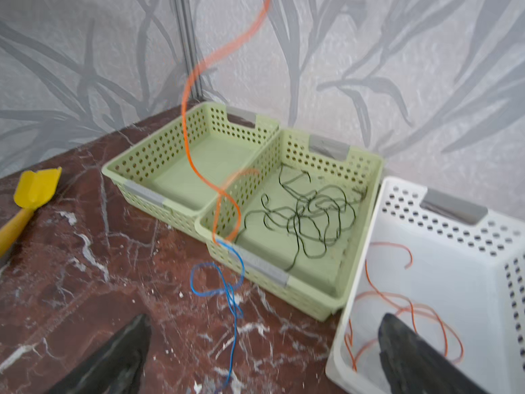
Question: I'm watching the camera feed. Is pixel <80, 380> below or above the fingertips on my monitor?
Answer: below

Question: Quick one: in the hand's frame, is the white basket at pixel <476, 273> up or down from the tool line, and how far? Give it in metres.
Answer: 0.175m down

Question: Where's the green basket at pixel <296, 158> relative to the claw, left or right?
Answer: right

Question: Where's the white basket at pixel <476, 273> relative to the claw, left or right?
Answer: right

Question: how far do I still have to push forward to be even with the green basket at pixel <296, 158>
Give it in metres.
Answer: ~0.423m

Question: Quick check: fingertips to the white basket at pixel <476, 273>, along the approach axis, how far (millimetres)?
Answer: ~205mm

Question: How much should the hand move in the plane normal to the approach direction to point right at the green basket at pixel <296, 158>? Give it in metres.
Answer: 0.069m right; 0.074m down

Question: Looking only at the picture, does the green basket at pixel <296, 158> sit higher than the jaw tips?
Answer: yes

